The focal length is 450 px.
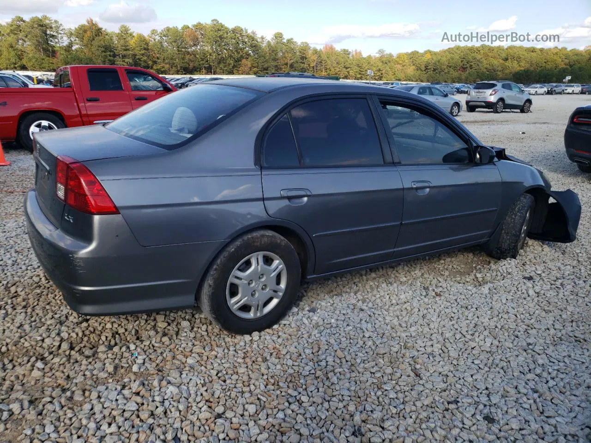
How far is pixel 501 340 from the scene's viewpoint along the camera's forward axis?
3119mm

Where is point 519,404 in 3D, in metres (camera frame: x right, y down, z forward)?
(1.23, 1.01, 2.49)

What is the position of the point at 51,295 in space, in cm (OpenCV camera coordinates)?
(-180, 54, 332)

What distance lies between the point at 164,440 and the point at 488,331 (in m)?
2.29

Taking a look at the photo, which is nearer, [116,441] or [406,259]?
[116,441]

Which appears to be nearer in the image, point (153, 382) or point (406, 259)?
point (153, 382)

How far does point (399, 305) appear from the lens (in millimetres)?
3527

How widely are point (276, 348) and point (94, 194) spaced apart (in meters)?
1.44

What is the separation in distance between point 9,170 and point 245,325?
670cm

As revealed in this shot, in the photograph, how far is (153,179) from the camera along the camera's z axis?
2.44 metres

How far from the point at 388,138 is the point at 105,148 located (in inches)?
78.6

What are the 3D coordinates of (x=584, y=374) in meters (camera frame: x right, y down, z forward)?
(1.78, 0.94, 2.78)

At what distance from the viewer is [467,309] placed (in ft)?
11.6

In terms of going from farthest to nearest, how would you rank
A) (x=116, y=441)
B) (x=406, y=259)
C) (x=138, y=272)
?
1. (x=406, y=259)
2. (x=138, y=272)
3. (x=116, y=441)

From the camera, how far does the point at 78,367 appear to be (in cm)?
258

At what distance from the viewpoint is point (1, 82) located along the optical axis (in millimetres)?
13164

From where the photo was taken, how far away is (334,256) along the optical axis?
323 cm

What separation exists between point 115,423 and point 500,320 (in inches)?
107

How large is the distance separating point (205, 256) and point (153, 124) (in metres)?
1.10

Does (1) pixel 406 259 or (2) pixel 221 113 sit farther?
(1) pixel 406 259

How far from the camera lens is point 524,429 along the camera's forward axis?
2.32 meters

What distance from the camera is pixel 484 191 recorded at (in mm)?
3945

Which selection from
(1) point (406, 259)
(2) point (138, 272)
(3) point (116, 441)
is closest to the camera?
(3) point (116, 441)
